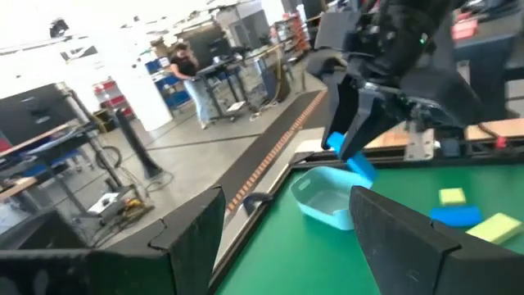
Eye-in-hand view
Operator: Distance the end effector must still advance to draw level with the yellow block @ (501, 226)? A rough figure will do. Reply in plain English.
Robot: In the pointing direction, the distance still to close between the jaws and the yellow block @ (501, 226) is 22 centimeters.
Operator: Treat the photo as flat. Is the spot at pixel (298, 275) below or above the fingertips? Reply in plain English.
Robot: The spot at pixel (298, 275) appears below the fingertips in the photo.
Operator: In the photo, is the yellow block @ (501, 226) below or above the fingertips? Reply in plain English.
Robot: The yellow block @ (501, 226) appears below the fingertips in the photo.
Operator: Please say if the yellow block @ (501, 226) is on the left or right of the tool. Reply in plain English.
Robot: Horizontally, the yellow block @ (501, 226) is offset from the gripper to the right.
